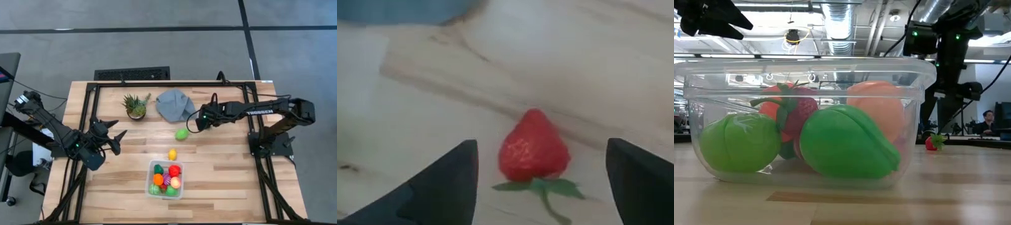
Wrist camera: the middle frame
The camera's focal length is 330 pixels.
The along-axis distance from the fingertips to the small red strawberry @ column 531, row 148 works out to 0.028 metres.
